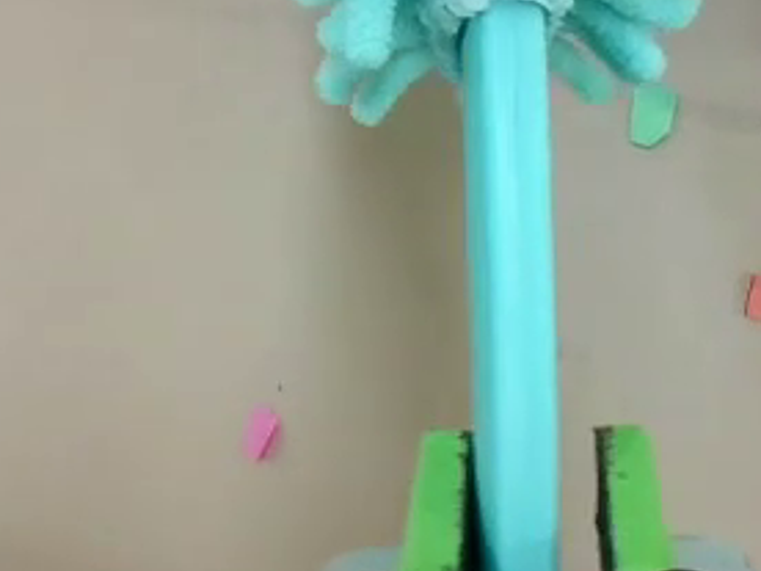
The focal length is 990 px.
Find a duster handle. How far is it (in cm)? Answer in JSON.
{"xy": [511, 310], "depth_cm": 12.6}
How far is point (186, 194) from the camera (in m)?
0.413
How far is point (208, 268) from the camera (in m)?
0.410
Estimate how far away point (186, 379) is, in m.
0.404
